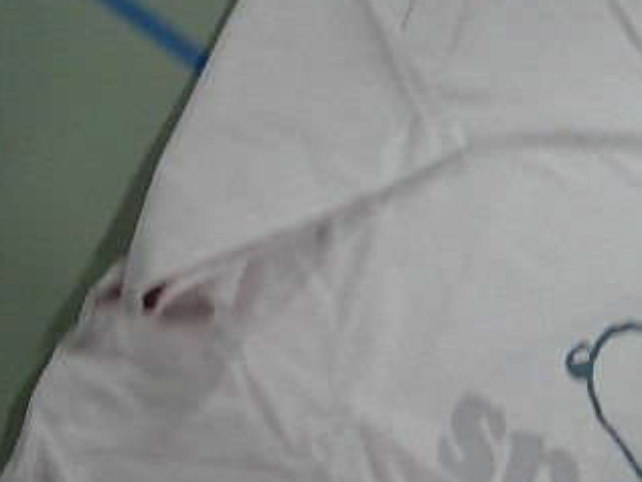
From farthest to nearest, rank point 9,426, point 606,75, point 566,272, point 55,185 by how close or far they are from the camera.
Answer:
point 606,75
point 566,272
point 55,185
point 9,426

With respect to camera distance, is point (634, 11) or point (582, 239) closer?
point (582, 239)

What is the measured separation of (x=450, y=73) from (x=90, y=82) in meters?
0.165

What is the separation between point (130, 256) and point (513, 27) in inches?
8.62

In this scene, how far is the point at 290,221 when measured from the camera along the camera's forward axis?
38.1cm

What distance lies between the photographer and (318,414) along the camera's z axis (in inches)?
14.47

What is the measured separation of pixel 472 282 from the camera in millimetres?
408

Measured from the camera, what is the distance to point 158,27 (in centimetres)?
37.7

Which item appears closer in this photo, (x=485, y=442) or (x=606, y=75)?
(x=485, y=442)

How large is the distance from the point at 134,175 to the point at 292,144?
2.71 inches

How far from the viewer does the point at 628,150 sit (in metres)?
0.461

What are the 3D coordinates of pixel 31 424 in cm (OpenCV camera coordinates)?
(-10.0, 6.4, 32.3)

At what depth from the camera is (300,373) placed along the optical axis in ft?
1.207

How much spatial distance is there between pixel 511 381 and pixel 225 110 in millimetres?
163

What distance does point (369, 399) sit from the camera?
37.7 cm

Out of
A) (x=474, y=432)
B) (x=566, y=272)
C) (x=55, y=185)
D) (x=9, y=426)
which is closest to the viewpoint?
(x=9, y=426)

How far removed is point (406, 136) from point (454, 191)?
3.2 cm

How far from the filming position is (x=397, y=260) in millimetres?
396

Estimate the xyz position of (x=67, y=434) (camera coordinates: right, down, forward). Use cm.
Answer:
(-8.9, 6.8, 32.7)

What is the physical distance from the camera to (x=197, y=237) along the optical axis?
0.362 m

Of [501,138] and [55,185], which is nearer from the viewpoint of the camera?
[55,185]

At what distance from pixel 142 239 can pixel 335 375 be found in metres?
0.092

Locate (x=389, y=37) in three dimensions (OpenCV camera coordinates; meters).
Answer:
(0.030, -0.091, 0.420)
